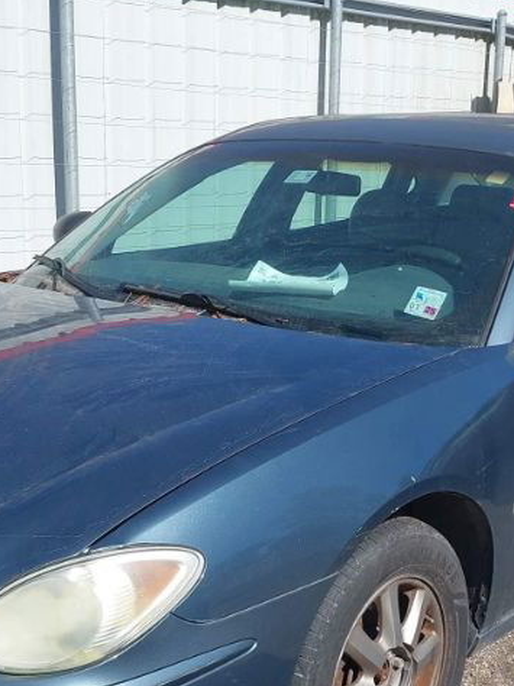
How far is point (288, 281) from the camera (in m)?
3.582
